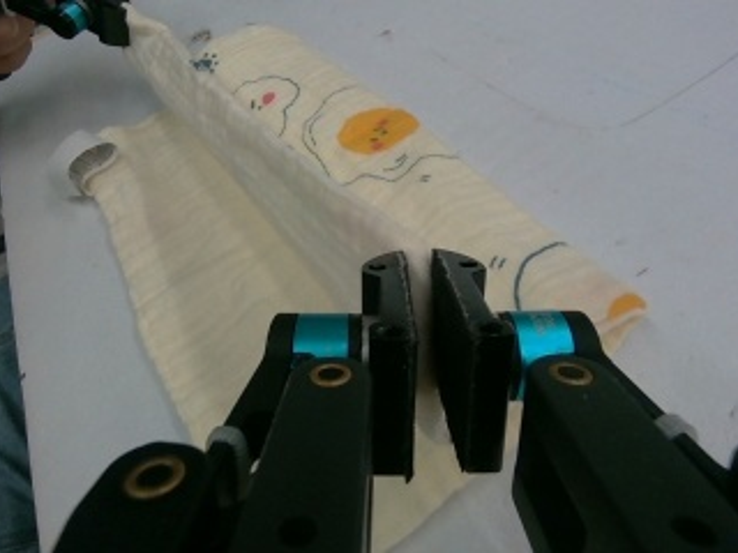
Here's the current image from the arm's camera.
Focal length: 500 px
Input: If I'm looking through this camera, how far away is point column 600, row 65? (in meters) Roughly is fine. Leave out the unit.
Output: 0.25
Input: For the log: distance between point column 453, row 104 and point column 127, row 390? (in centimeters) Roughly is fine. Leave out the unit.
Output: 20
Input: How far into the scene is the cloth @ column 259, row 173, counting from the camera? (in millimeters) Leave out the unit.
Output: 223
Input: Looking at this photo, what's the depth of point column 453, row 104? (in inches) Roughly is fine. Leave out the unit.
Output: 10
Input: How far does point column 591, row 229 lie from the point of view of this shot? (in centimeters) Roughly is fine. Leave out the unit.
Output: 19
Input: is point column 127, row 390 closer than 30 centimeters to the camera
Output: Yep
